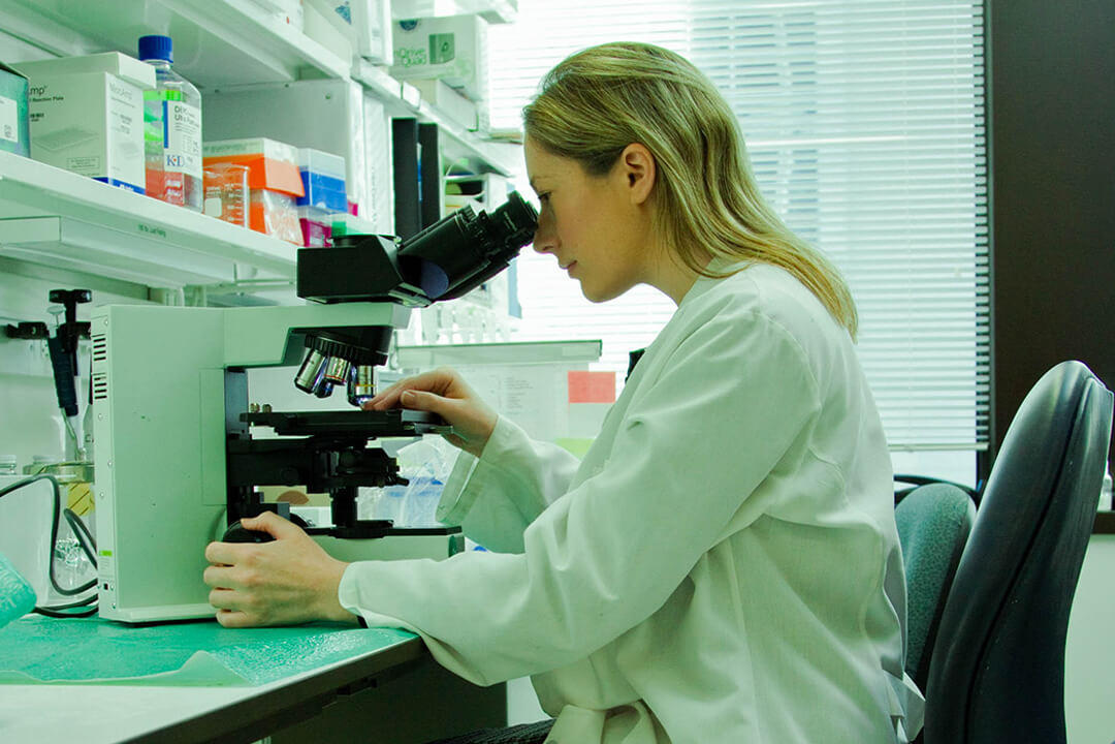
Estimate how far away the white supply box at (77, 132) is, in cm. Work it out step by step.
Edge pixels: (110, 52), (111, 185)
True size ~ 15.6 cm
Size in pixels = sqrt((111 - 110)**2 + (185 - 52)**2) = 133 px
Focal length ~ 1000 px
Distance from the camera = focal length * true size / size in pixels = 1000 * 15.6 / 133 = 117.3 cm
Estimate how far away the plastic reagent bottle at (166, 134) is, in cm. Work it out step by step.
Edge pixels: (167, 35), (177, 205)
True size ~ 22.5 cm
Size in pixels = sqrt((177 - 167)**2 + (205 - 35)**2) = 170 px
Distance from the camera = focal length * true size / size in pixels = 1000 * 22.5 / 170 = 132.4 cm
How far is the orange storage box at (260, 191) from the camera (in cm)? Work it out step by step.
Edge pixels: (263, 137), (263, 234)
True size ~ 14.9 cm
Size in pixels = 234 - 137 = 97 px
Distance from the camera = focal length * true size / size in pixels = 1000 * 14.9 / 97 = 153.6 cm
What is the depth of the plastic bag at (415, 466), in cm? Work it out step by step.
Edge pixels: (361, 515), (456, 450)
True size ~ 20.4 cm
Size in pixels = sqrt((456 - 361)**2 + (515 - 450)**2) = 115 px
Distance from the camera = focal length * true size / size in pixels = 1000 * 20.4 / 115 = 177.4 cm
